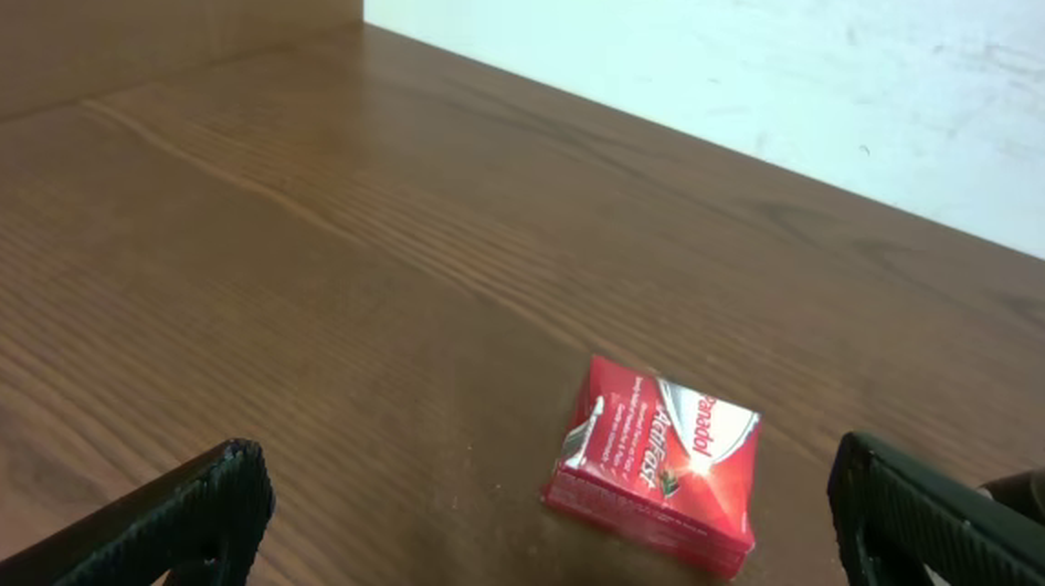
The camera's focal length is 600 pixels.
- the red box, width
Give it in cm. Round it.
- Roughly 8 cm.
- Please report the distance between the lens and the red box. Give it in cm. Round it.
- 25 cm, roughly.
